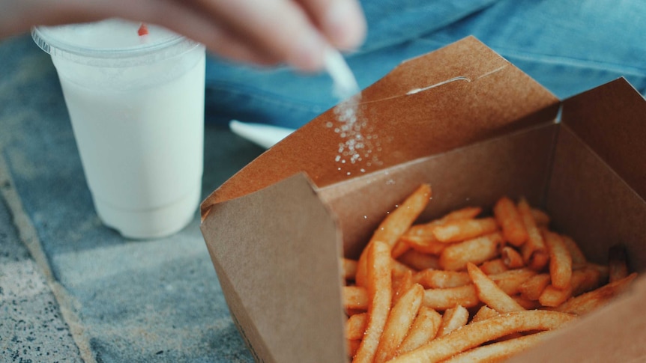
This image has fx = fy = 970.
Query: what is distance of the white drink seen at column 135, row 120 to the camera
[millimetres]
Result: 558 millimetres
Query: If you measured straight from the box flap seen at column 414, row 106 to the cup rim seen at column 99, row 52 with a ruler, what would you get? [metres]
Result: 0.173 metres
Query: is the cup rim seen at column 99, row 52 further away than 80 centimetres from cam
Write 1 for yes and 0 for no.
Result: 0
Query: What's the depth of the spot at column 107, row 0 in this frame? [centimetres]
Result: 34.8 centimetres
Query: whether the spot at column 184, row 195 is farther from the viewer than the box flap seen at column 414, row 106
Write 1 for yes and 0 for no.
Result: 1
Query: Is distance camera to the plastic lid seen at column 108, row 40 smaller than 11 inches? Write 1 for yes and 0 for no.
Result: 0
